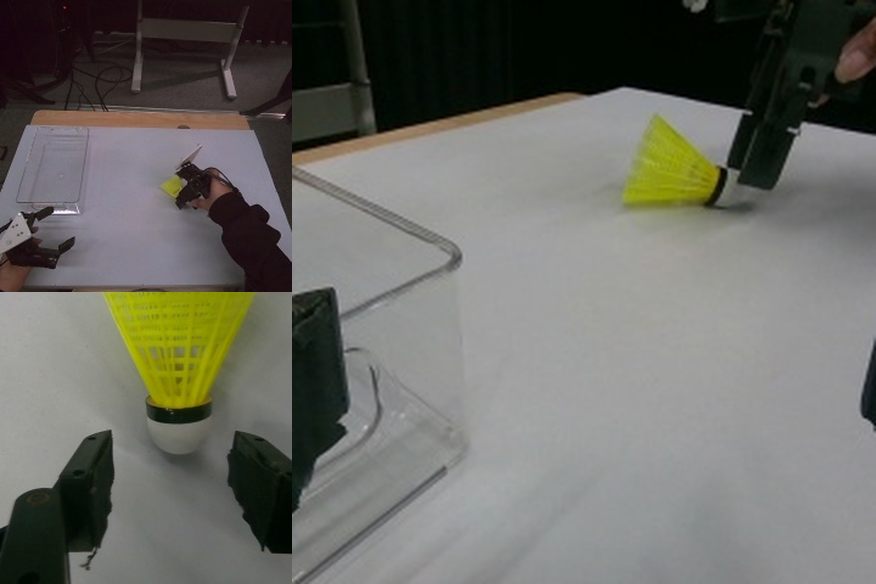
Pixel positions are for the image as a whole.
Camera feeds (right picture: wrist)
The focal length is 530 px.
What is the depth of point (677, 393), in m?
0.218
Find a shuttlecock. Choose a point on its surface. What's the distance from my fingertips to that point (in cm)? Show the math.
Where the fingertips would meet: pixel (600, 327), depth ≈ 11.4 cm
Shuttlecock: pixel (668, 168), depth ≈ 36.0 cm
Ahead = object depth - fingertip depth = 36.0 - 11.4 = 24.6 cm
Right of the fingertips ≈ 6.7 cm
Down from the fingertips ≈ -9.1 cm
Total distance = sqrt(ahead^2 + right^2 + down^2) = sqrt(24.6^2 + 6.7^2 + (-9.1)^2) = 27.1 cm
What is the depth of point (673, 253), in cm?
32.0
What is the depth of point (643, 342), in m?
0.246
